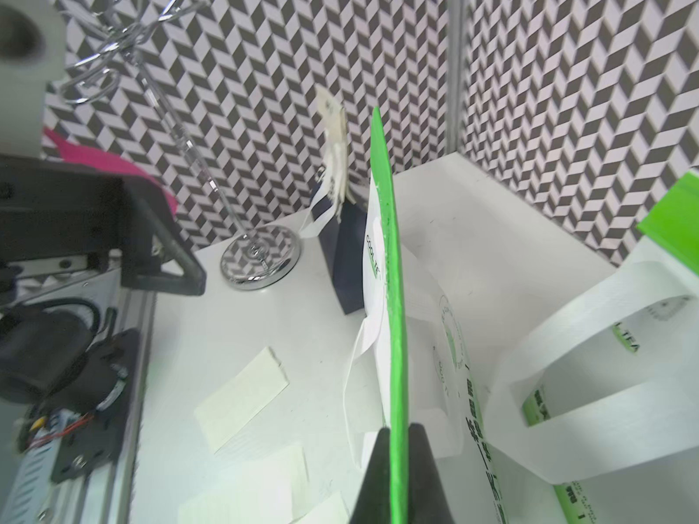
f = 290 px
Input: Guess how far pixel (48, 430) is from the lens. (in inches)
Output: 16.2 inches
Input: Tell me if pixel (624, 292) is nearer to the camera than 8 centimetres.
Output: no
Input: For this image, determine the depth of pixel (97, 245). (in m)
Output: 0.200 metres
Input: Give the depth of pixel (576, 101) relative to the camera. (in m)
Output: 0.408 metres
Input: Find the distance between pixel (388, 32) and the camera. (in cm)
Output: 56.7 centimetres
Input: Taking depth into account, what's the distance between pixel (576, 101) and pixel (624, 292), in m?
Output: 0.411 metres
